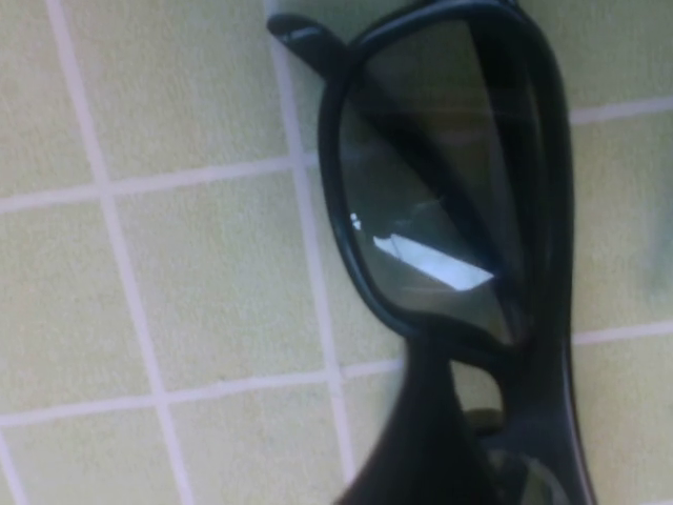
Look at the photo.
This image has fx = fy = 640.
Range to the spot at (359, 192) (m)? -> It's roughly 0.136 metres from the lens.
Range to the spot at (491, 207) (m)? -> It's roughly 0.137 metres from the lens.
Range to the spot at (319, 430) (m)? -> It's roughly 0.155 metres from the lens.
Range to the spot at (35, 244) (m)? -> It's roughly 0.140 metres from the lens.
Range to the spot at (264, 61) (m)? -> It's roughly 0.130 metres from the lens.
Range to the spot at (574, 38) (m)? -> It's roughly 0.130 metres from the lens.
